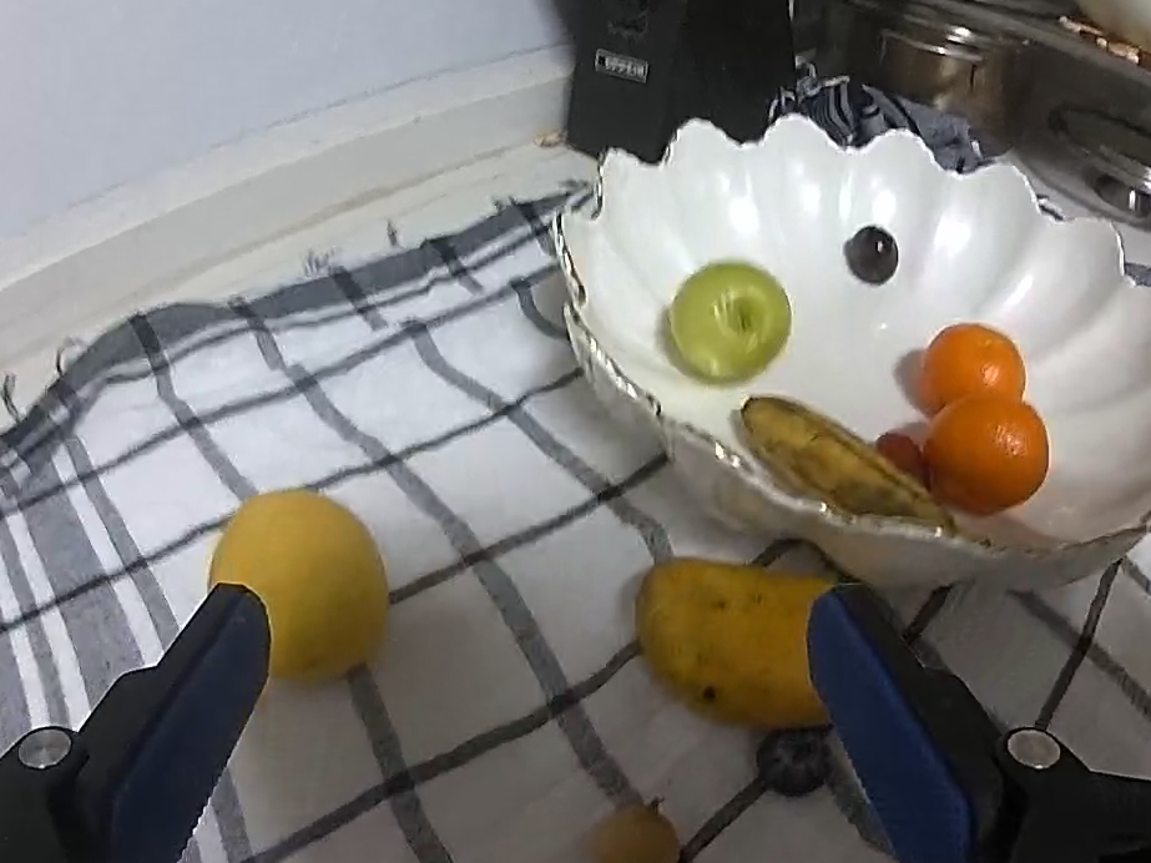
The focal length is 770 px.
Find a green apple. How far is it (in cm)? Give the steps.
Position in the image: (728, 321)
Opposite edges: (680, 285), (772, 359)
Size in the image = √((772 - 680)² + (359 - 285)²) = 118 px
Actual size ≈ 4.6 cm
Depth = focal length · actual size / size in the image = 770 · 4.6 / 118 = 30.0 cm
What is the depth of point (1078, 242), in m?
0.313
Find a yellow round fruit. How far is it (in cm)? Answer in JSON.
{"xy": [304, 580], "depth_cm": 19.8}
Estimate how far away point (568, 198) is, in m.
0.433
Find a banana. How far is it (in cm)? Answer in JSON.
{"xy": [834, 468], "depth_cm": 24.0}
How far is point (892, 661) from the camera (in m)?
0.083
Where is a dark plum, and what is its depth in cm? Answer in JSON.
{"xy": [793, 763], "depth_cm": 18.4}
